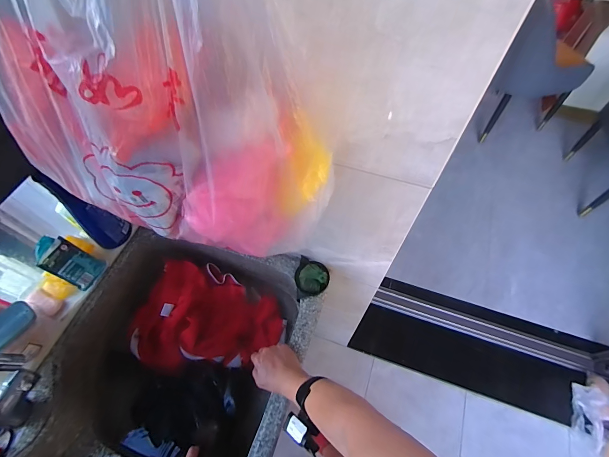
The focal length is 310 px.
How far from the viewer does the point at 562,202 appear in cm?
189.1

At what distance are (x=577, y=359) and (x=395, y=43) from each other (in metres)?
1.76

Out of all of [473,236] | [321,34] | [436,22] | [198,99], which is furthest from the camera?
[473,236]

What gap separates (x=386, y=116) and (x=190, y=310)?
2.163 ft

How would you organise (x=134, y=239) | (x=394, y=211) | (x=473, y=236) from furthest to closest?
(x=473, y=236)
(x=134, y=239)
(x=394, y=211)

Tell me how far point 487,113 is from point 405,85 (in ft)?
6.50

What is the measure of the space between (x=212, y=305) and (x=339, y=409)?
19.07 inches

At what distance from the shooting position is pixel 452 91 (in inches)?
12.31

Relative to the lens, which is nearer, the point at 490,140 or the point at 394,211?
the point at 394,211

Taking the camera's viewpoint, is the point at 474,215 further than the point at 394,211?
Yes

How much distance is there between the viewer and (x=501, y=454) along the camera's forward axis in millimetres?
1249

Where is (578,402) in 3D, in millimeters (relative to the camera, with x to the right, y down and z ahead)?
(1117, 711, 1281)

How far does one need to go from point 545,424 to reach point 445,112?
1.58m

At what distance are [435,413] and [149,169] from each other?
1503mm

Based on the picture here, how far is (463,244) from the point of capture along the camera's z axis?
65.45 inches

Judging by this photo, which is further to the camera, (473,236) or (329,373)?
(473,236)

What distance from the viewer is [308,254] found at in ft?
2.51

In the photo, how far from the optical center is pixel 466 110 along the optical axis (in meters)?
0.32

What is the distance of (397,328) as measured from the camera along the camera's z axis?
1.42m

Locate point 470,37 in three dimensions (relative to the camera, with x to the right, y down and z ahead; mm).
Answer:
(142, -164, 270)

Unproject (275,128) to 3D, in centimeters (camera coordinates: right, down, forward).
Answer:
(-2.6, -8.9, 28.2)

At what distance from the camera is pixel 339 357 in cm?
144.3

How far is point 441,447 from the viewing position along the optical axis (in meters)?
1.27
